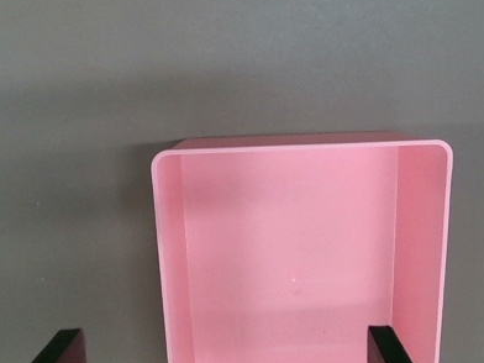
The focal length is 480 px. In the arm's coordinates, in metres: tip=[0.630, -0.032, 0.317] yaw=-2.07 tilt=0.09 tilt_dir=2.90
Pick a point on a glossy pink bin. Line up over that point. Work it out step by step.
Glossy pink bin: pixel (298, 240)
Spot straight below the gripper: (236, 155)
Offset right in the picture ≈ 0.062 m
Offset up in the picture ≈ -0.090 m
Picture right, in the arm's axes = (cos(yaw), sin(yaw)) = (cos(-2.07), sin(-2.07)) = (-0.479, -0.878)
Picture up, in the arm's axes = (-sin(yaw), cos(yaw)) = (0.878, -0.479)
Move = offset right × picture right + offset up × picture up = 0.062 × (-0.479, -0.878) + (-0.090) × (0.878, -0.479) = (-0.109, -0.011) m
Target = tip + move = (0.630, -0.032) + (-0.109, -0.011) = (0.521, -0.043) m
Length of the move = √((-0.109)² + (-0.011)²) = 0.110 m
Lined up to begin with (within 0.02 m)? 0.110 ≥ 0.02, so no
